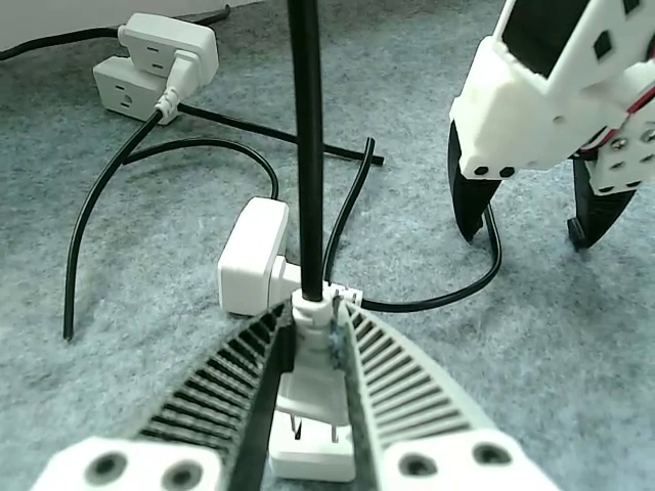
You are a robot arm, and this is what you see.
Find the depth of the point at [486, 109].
16.7cm
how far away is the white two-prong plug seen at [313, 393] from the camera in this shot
12.7cm
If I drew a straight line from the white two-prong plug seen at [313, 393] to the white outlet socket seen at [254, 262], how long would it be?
6.7cm
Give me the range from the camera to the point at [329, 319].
12.0cm
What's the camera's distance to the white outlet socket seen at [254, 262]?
18.0cm
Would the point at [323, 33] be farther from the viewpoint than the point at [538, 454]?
Yes
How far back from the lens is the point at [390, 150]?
28.6cm
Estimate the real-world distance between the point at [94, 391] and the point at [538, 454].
16.3cm
